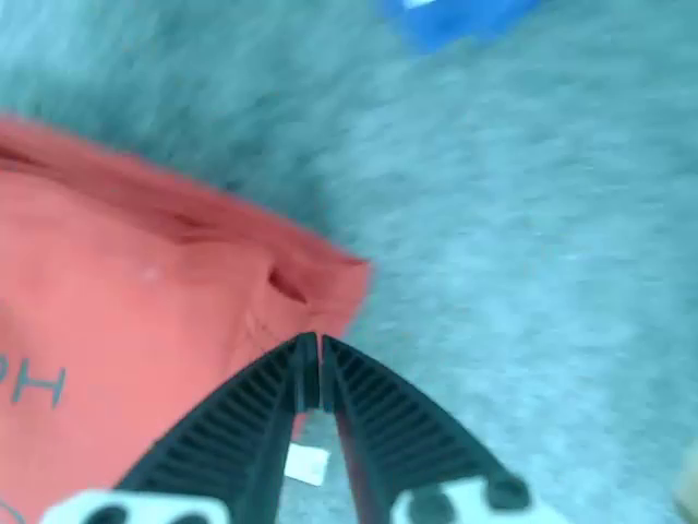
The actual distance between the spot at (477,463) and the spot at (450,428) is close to 1.0 centimetres.
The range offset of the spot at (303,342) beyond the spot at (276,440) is 2.7 centimetres.
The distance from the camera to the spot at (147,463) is 8.4 centimetres.
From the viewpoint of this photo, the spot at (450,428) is 9.3 centimetres away.
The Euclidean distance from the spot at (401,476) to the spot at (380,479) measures 0.4 centimetres.
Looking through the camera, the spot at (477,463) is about 8.5 centimetres away.
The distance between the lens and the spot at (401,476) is 8.3 centimetres.
